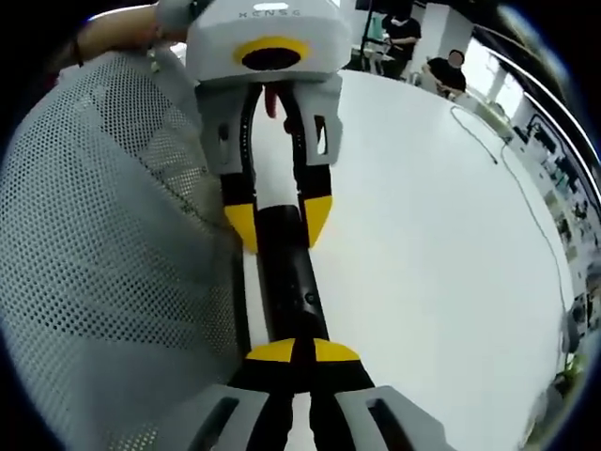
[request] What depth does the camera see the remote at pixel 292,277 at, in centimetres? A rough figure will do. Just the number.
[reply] 15
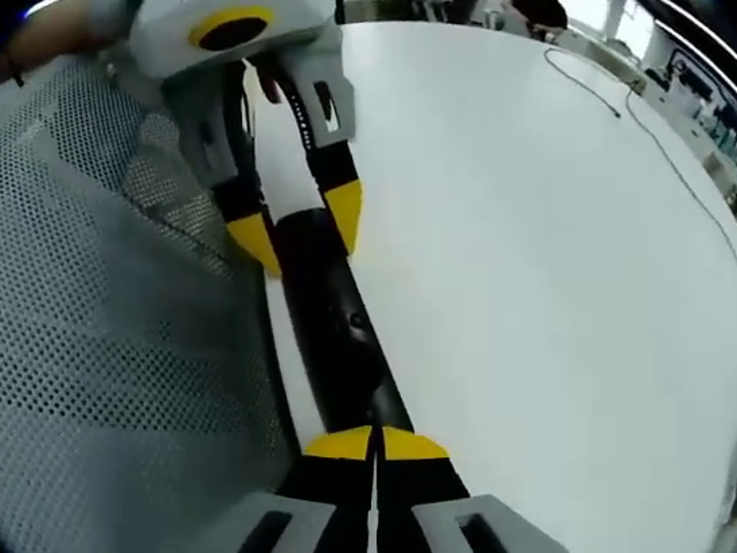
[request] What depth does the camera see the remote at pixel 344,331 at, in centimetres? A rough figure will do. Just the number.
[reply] 15
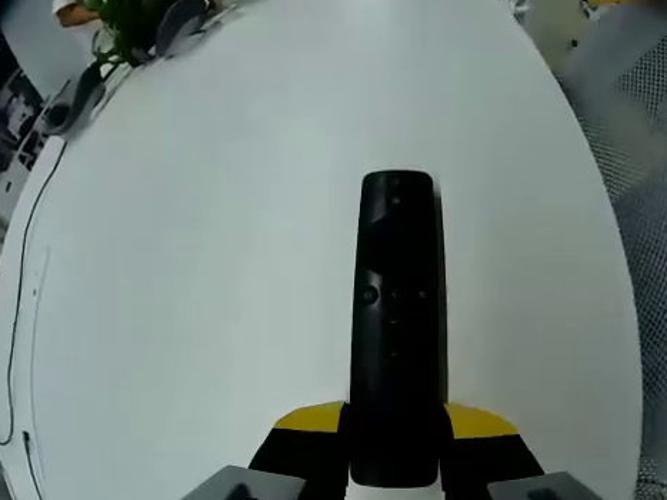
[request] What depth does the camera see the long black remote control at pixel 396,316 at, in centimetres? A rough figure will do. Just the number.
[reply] 12
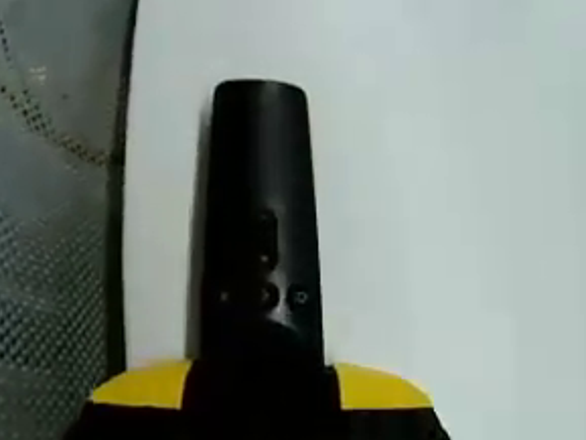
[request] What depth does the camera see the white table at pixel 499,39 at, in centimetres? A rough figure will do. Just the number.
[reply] 20
